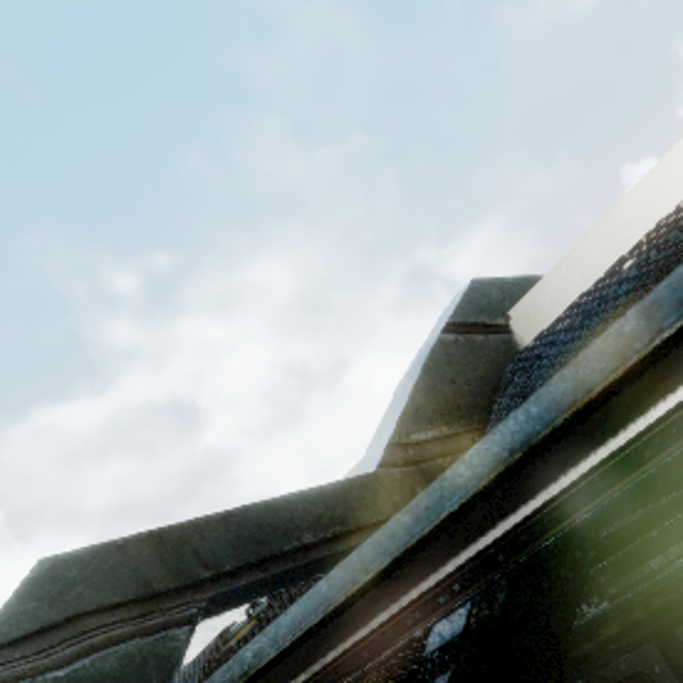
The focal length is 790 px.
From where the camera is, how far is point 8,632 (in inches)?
57.8

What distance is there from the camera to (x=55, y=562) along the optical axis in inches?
62.5

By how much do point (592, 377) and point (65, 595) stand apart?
127cm

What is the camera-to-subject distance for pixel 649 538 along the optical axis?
6.27 m

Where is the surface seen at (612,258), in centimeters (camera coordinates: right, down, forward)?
(94, -29, 269)

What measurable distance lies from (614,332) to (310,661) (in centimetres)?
51

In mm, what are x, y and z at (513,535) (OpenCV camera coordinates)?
(285, 322, 1259)

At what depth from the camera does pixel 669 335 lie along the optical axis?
52 cm

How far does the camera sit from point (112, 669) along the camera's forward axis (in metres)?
1.50

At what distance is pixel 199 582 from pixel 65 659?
30cm

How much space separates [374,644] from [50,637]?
63cm

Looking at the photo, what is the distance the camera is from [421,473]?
2.23 metres

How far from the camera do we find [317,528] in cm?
193

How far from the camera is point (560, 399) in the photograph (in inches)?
24.2

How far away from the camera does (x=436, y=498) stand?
0.73 metres

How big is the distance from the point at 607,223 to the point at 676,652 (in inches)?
278

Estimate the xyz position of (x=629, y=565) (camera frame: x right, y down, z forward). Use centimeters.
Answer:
(287, 222, 731)
